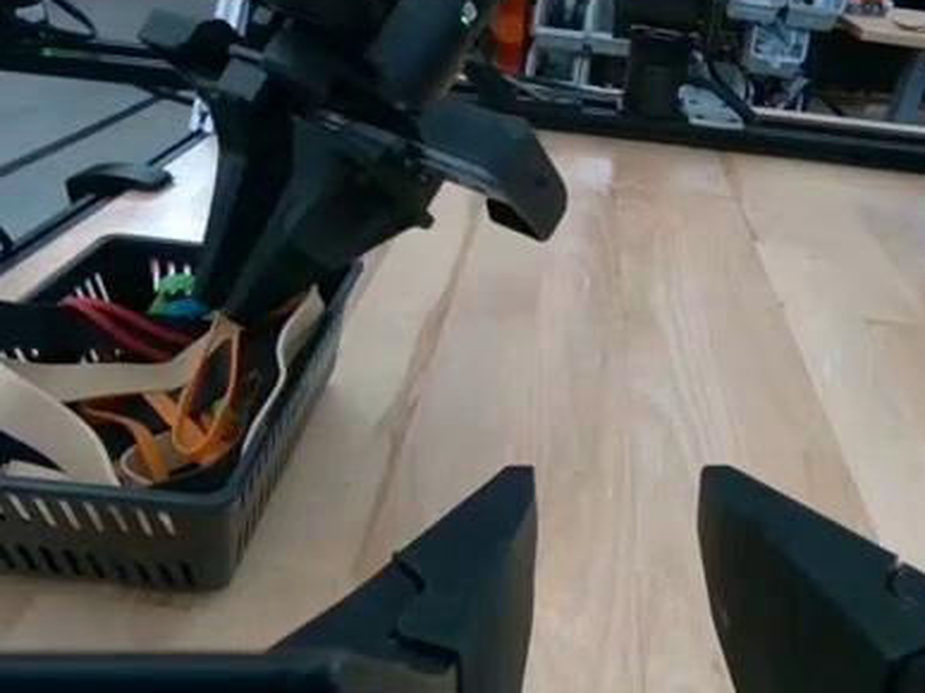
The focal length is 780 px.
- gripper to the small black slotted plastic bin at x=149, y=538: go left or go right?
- Hmm, left.
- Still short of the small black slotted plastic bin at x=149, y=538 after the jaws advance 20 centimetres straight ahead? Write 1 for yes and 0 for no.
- 0
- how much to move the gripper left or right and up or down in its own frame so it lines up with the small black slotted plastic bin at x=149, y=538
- The gripper should go 12.3 centimetres left and 7.0 centimetres down.
